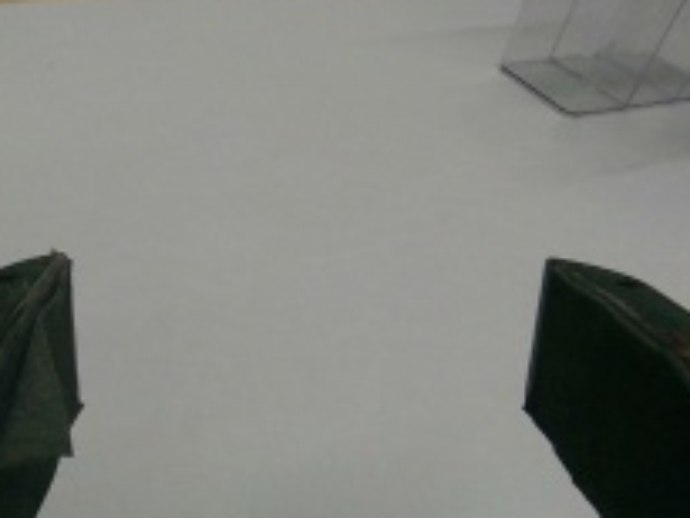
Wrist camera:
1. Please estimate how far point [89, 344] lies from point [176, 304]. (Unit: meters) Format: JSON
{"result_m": 0.032}
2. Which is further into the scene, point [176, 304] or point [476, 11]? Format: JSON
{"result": "point [476, 11]"}
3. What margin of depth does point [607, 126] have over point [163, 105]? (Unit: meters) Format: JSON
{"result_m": 0.084}
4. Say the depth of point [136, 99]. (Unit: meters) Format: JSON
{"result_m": 0.320}
